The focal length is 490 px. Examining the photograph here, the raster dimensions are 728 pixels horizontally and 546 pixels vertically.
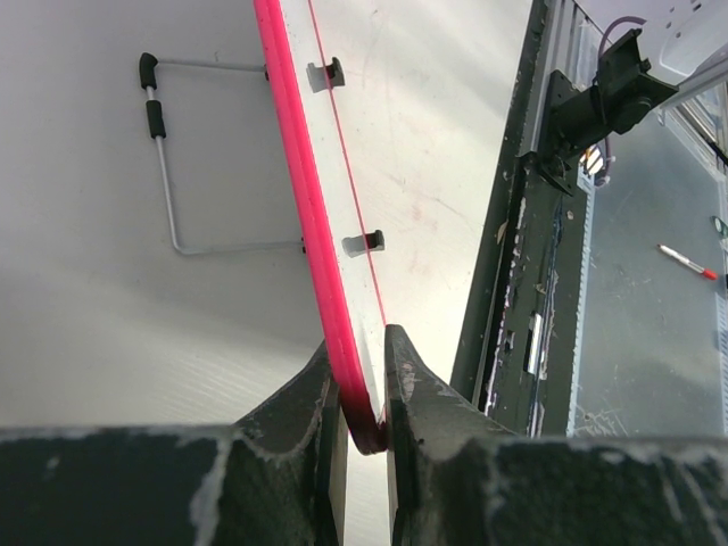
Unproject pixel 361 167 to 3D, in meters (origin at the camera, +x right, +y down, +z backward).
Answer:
(-0.002, -0.097, -0.453)

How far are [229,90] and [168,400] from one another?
0.803 ft

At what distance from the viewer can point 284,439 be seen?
0.233 feet

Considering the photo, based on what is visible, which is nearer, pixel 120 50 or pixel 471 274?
pixel 120 50

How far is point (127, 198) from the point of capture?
1.091ft

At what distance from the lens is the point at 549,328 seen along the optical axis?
54.0 cm

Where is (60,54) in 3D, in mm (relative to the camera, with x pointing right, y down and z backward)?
(-205, -148, -333)

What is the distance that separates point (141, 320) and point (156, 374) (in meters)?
0.04

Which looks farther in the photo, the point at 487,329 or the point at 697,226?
the point at 697,226

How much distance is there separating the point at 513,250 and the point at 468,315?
0.11 meters

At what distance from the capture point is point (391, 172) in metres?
0.47

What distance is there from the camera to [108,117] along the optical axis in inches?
13.36

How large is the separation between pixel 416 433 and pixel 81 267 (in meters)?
0.30

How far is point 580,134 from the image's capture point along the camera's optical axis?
0.63m

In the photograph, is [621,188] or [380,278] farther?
[621,188]

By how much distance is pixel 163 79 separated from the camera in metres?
0.37

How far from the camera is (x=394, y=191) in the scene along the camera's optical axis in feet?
1.53

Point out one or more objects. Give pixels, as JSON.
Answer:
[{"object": "thin wire bracket", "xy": [155, 120]}]
